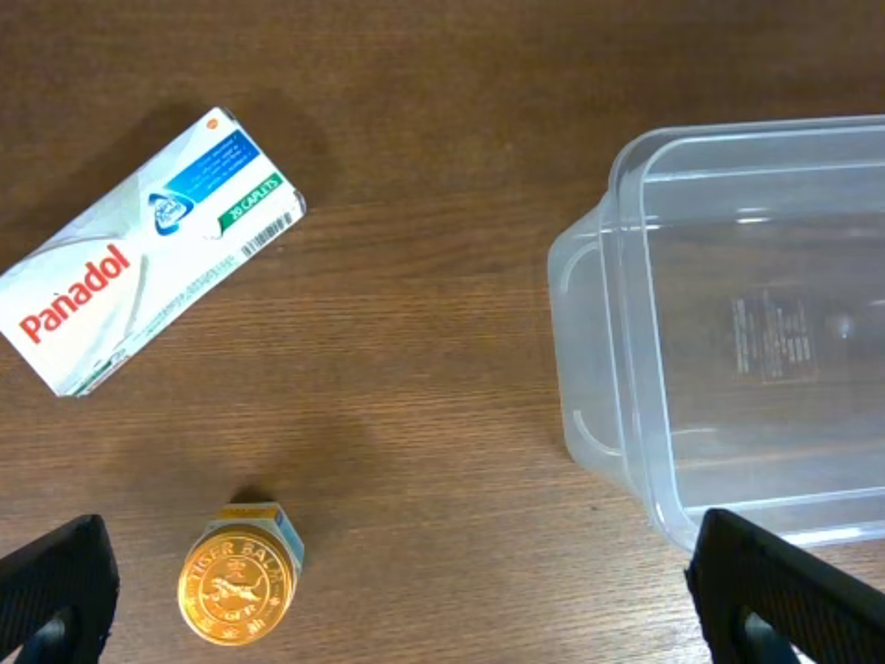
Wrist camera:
The gap from the gripper tips to the white Panadol box @ (142,277) is around 177 millimeters.
The displacement from the fingertips to the small gold round tin @ (240,589) in the end-effector frame is 57 millimeters to the left, 95 millimeters down and 73 millimeters forward.
